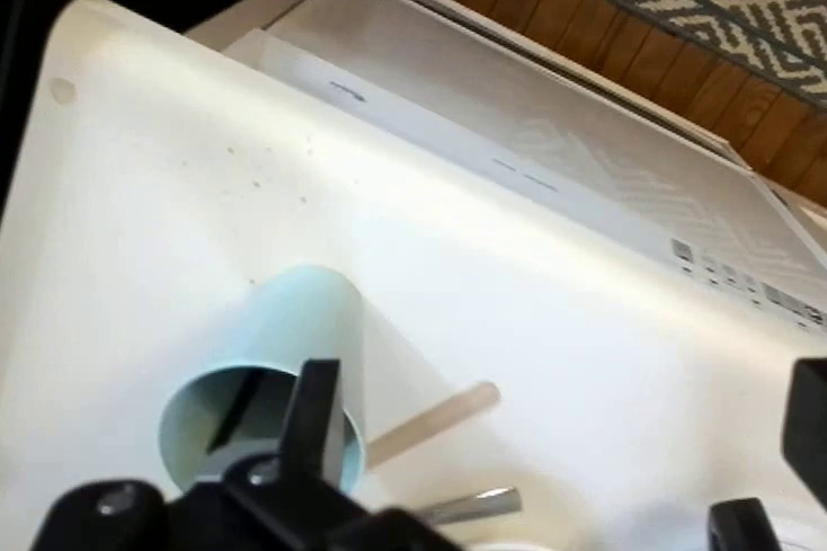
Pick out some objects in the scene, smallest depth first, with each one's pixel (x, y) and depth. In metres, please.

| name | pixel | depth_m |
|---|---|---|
| light blue cup | [299, 314] | 0.383 |
| metal utensil | [499, 500] | 0.510 |

